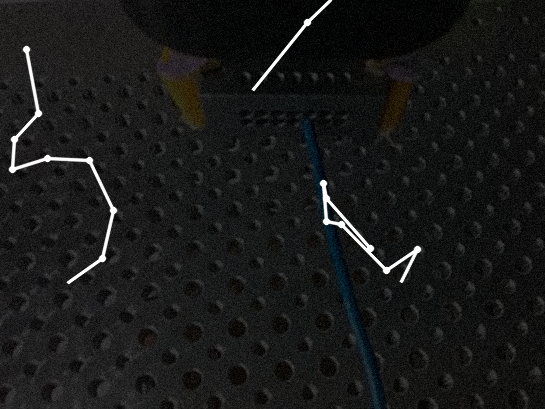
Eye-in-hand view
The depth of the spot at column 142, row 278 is 248 millimeters.
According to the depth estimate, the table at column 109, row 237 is 258 millimeters from the camera.
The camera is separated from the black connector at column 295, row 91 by 108 millimeters.
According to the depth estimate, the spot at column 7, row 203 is 268 millimeters from the camera.
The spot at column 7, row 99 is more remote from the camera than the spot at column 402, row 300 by 58 millimeters.
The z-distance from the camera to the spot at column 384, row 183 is 268 millimeters.
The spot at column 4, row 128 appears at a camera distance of 288 millimeters.
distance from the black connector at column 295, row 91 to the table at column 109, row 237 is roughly 177 millimeters
